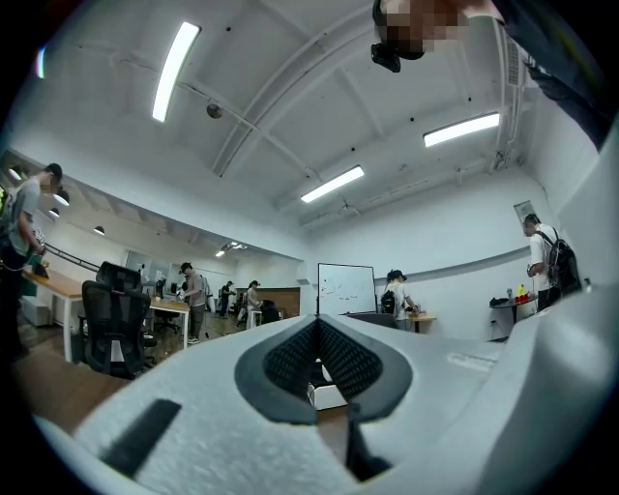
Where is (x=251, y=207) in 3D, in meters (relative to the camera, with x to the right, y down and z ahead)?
(-1.340, -0.858, 3.047)

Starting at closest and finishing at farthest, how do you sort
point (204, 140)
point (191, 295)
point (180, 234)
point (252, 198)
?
point (204, 140) → point (191, 295) → point (252, 198) → point (180, 234)

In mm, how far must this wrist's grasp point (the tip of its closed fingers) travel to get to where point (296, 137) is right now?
2634

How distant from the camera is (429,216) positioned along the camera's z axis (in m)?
2.290

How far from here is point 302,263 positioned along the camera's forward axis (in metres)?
3.981

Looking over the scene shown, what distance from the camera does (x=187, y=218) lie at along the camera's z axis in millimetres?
2008

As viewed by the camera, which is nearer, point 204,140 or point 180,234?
point 204,140

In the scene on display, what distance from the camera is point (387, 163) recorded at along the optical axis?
2238 mm

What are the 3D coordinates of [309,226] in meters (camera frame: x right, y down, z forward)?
(-0.067, -0.548, 4.118)

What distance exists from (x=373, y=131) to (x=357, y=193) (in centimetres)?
138.2

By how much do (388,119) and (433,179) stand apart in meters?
1.402

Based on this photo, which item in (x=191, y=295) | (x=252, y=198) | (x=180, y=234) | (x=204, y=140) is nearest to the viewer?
(x=204, y=140)

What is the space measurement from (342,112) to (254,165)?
182.2 centimetres

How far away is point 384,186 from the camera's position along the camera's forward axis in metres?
2.674

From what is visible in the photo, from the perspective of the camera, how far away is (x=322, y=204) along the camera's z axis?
11.596 ft

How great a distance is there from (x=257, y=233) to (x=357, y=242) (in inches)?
87.50

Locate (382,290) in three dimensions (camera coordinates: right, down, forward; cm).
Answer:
(138.7, 88.6, 265.9)

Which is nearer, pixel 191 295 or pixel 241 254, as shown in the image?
pixel 191 295

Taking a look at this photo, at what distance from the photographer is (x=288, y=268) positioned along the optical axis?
14.974 feet

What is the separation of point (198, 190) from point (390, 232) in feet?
12.525

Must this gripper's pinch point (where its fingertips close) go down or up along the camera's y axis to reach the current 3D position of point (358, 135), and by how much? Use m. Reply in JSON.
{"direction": "up", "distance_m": 1.795}

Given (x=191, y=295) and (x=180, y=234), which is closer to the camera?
(x=191, y=295)

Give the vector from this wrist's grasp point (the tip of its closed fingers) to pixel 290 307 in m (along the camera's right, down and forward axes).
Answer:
(-0.654, 1.800, 4.014)

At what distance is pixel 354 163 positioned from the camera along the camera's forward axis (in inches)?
90.83

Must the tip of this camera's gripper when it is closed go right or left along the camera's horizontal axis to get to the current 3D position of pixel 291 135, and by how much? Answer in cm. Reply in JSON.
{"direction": "left", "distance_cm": 33.8}

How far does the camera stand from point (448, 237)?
2.012 metres

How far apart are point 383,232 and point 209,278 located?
19.813 feet
